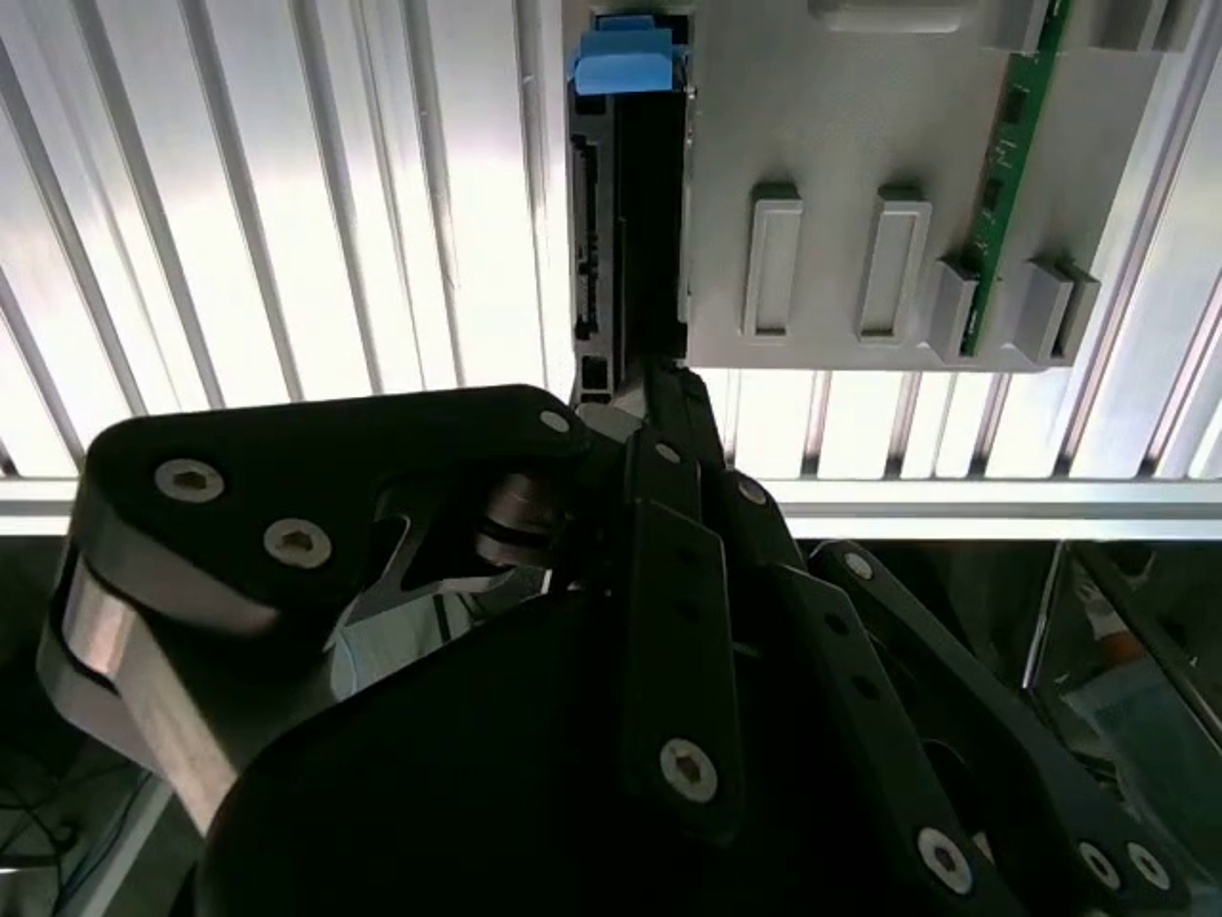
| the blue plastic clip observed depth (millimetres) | 124 |
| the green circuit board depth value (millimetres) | 247 |
